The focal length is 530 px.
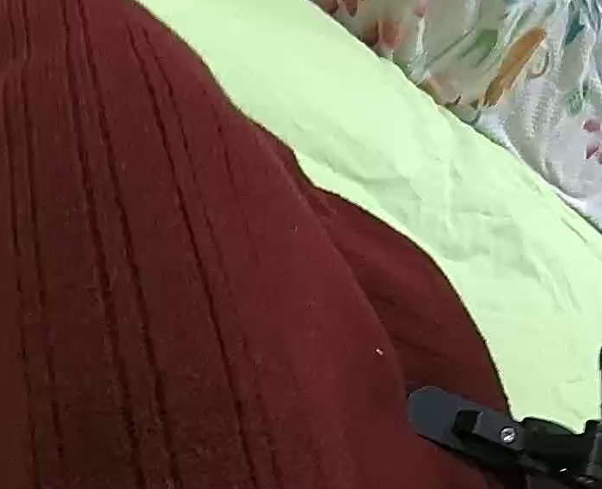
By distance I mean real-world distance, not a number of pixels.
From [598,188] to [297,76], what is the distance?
602 mm

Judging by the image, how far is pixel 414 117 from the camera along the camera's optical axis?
1.554 ft

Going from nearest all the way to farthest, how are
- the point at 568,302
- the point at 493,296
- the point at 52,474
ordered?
the point at 52,474 < the point at 493,296 < the point at 568,302

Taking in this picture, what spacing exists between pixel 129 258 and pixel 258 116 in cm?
23.7

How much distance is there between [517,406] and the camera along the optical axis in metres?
0.339

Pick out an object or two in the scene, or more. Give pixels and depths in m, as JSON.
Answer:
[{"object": "dark red ribbed knit sweater", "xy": [168, 335], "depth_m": 0.073}]

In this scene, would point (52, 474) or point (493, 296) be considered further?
point (493, 296)

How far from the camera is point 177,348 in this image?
0.072 meters

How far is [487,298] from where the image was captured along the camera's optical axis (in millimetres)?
406

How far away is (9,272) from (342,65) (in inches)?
15.12

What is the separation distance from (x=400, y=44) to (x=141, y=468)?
519 millimetres

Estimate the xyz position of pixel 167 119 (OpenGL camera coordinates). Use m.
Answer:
(-0.023, 0.024, -0.094)

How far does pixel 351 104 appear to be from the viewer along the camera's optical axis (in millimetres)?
392

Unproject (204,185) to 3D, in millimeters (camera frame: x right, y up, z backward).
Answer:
(-16, 10, -89)

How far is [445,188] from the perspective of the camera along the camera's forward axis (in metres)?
0.438

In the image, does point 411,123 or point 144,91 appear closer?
point 144,91

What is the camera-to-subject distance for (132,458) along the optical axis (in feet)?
0.207

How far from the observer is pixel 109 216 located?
80mm
